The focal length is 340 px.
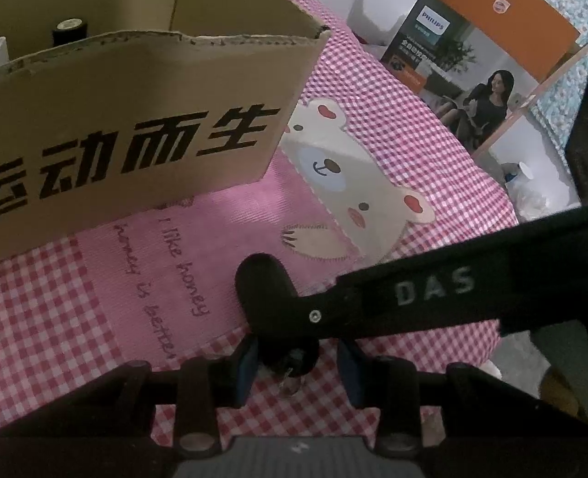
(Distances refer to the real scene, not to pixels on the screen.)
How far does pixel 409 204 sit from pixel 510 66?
77.5 cm

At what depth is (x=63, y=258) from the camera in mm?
156

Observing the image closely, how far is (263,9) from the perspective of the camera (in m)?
0.162

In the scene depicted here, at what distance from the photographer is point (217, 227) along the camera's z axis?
200mm

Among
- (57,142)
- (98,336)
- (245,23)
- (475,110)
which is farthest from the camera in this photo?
(475,110)

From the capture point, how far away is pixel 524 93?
27.13 inches

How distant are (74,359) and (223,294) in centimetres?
8.9

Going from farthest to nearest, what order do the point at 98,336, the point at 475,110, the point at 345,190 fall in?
the point at 475,110
the point at 345,190
the point at 98,336

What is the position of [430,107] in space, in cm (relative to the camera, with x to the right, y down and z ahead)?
(42.4, -41.7, 93.6)

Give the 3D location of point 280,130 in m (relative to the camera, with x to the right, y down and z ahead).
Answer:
(-0.008, -0.062, 0.186)

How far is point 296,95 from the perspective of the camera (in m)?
0.164

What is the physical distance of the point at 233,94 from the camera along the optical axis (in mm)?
142

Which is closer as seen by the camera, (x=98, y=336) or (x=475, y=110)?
(x=98, y=336)

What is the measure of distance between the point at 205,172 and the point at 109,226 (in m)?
0.065

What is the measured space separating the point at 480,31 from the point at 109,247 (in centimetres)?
99.4

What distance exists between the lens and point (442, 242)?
10.10 inches

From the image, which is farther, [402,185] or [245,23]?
[402,185]

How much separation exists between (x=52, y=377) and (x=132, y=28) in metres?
0.311

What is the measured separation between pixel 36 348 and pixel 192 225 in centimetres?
11.5

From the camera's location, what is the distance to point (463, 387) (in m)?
0.079

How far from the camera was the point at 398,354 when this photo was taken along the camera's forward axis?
7.62 inches

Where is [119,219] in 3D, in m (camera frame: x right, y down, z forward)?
(-0.103, -0.013, 0.180)

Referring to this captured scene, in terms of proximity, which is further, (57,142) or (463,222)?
(463,222)
